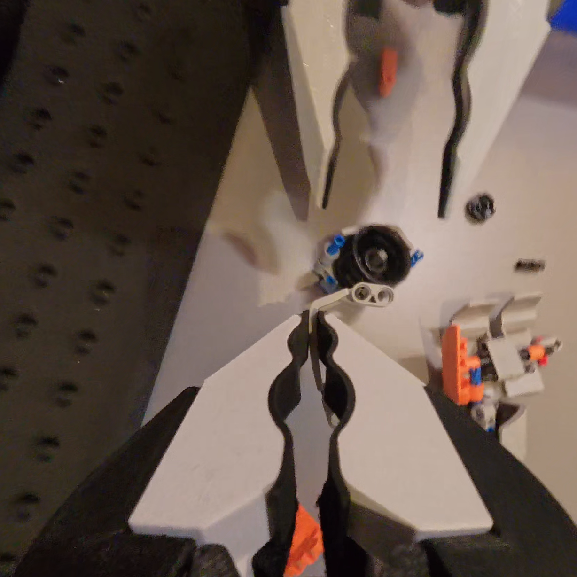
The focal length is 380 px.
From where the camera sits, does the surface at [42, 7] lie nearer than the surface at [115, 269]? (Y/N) N.
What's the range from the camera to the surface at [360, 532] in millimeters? 64
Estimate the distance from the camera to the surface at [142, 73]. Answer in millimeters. 195
